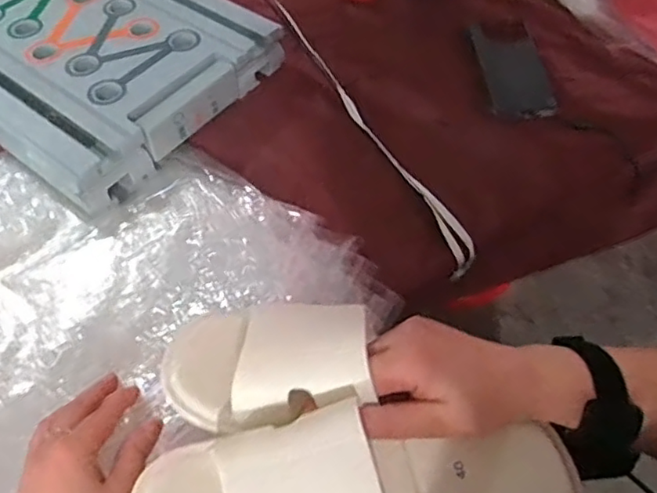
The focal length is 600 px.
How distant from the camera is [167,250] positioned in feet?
1.827

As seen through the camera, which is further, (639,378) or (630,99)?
(630,99)

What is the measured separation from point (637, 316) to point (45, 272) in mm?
1272

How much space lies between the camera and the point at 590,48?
2.511 feet

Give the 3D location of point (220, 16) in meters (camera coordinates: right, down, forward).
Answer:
(-0.134, -0.286, 0.704)

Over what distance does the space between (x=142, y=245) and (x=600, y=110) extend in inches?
21.43

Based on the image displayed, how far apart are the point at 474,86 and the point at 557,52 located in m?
0.154

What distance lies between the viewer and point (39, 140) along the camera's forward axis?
0.580 metres

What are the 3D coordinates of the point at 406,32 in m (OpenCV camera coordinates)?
(0.096, -0.266, 0.710)

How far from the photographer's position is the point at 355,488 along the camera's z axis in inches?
14.01

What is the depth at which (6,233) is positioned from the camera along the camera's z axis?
0.581 meters

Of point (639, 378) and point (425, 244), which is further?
point (425, 244)

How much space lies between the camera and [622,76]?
0.736m

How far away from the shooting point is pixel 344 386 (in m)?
0.397

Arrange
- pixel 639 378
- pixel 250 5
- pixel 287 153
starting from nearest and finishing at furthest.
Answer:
pixel 639 378, pixel 287 153, pixel 250 5

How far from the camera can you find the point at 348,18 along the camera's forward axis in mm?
763

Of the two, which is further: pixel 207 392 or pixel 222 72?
pixel 222 72

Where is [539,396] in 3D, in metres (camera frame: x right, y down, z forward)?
(0.136, 0.093, 0.409)

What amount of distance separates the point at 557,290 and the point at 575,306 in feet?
0.180

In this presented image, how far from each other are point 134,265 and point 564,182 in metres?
0.479

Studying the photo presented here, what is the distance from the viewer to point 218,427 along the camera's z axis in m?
0.407

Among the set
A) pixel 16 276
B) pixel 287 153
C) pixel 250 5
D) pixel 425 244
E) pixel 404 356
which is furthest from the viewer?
pixel 250 5

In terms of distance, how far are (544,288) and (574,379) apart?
1.002 m
